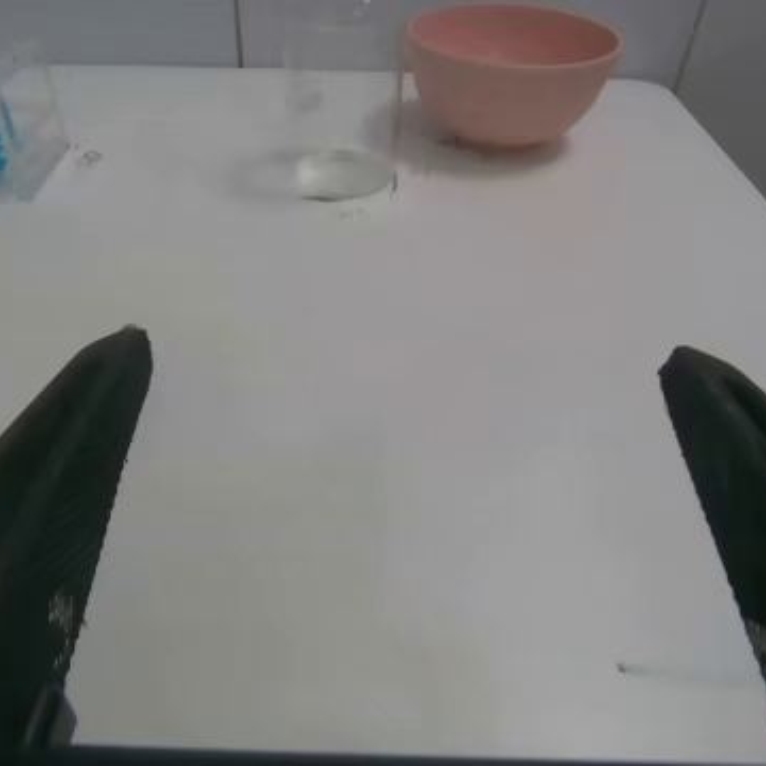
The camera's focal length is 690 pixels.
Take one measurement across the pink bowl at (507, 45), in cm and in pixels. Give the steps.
Physical size ~ 12.5 cm
Edges: (415, 75), (607, 75)
Size in the image = 607 - 415 = 192 px
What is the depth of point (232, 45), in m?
0.616
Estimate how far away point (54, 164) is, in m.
0.476
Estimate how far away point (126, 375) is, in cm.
11.0
